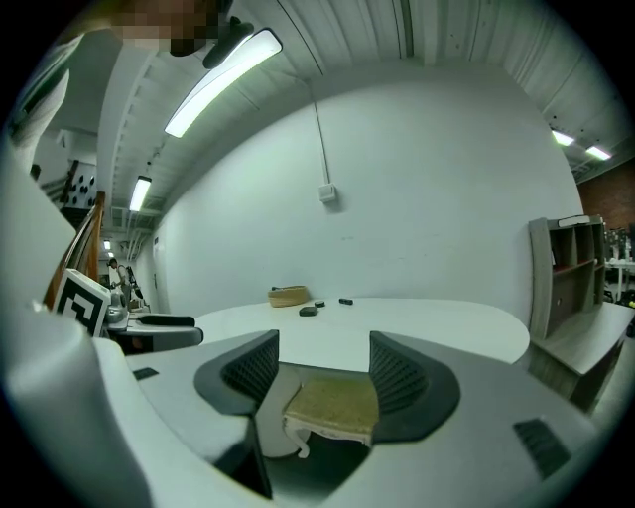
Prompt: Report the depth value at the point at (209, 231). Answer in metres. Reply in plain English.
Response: The depth of the point at (209, 231) is 1.307 m.

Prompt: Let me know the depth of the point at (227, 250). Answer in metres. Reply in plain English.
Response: From where the picture was taken, the point at (227, 250) is about 1.179 m away.

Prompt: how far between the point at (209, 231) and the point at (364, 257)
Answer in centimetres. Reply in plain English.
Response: As the crow flies, the point at (209, 231) to the point at (364, 257) is 146.5 cm.

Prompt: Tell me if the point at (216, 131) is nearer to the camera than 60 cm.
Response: no

